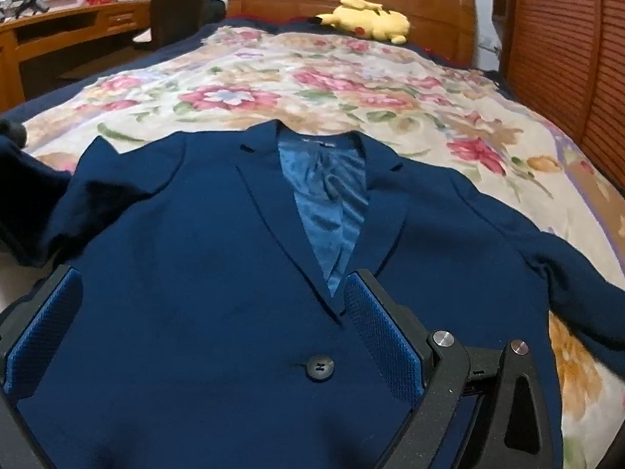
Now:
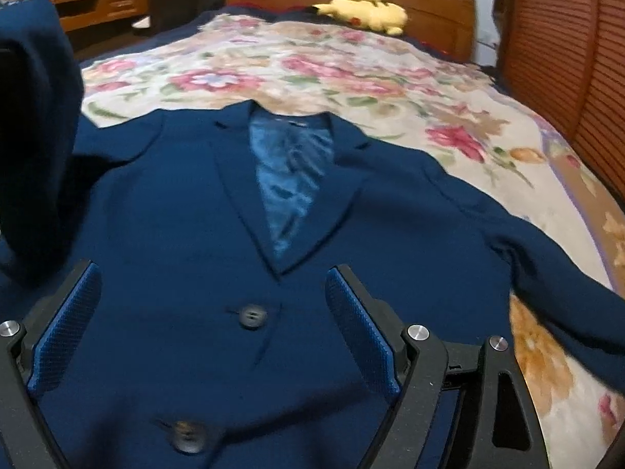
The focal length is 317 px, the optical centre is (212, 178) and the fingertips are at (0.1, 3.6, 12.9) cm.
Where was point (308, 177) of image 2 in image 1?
[348, 205]
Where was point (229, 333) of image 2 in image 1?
[293, 387]
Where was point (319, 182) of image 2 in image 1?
[363, 211]
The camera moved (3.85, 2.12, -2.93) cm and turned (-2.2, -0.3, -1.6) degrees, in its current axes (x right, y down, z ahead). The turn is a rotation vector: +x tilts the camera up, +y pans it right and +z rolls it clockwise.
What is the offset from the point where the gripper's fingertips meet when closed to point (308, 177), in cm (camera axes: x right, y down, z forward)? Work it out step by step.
Match in image 1: (348, 205)
Lens distortion: too large to triangulate
Depth by eye ≈ 34.0 cm
Right of the camera ≈ 10.6 cm
Down from the camera ≈ 0.0 cm
From the fingertips = (right, down, depth) - fingertips = (10.6, 0.0, 34.0) - (0.1, 3.6, 12.9) = (10.5, -3.6, 21.1) cm
Would the fingertips close on that exact spot? no
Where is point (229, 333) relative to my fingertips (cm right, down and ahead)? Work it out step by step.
Match in image 1: (293, 387)
Lens distortion: too large to triangulate
Depth by eye ≈ 19.1 cm
Right of the camera ≈ 1.2 cm
Down from the camera ≈ 10.3 cm
From the fingertips = (right, down, depth) - fingertips = (1.2, 10.3, 19.1) - (0.1, 3.6, 12.9) = (1.1, 6.7, 6.2) cm
Would the fingertips close on that exact spot? no
